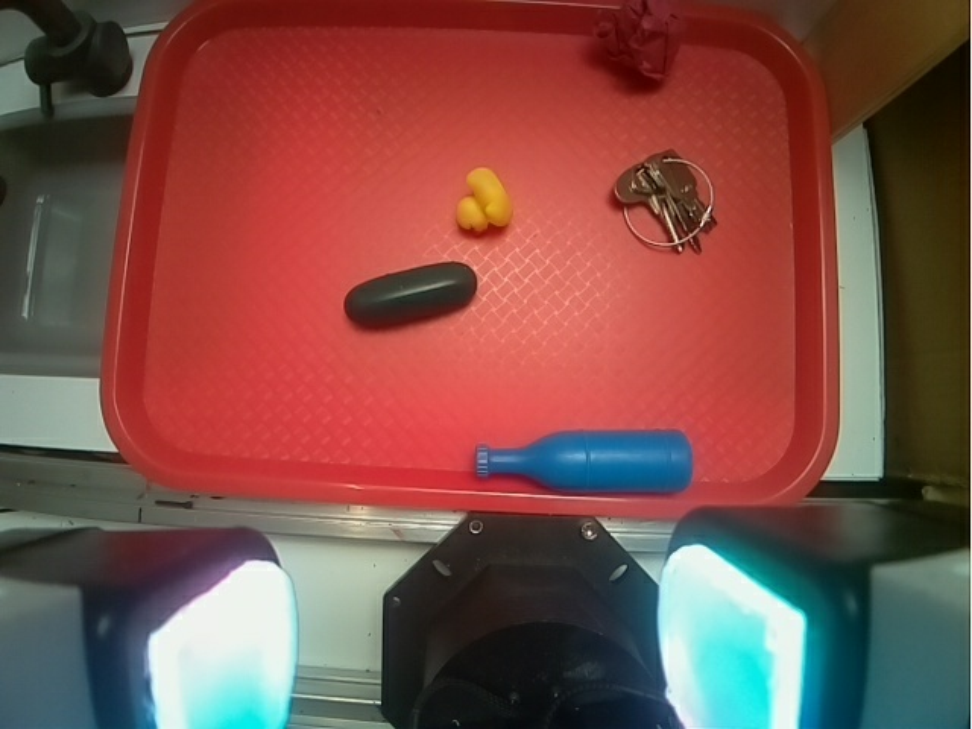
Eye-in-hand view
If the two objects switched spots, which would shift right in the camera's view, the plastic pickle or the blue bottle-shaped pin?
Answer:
The plastic pickle.
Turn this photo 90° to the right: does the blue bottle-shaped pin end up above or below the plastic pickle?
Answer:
Below.
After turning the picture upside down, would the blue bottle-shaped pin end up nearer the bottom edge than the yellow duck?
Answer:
No.
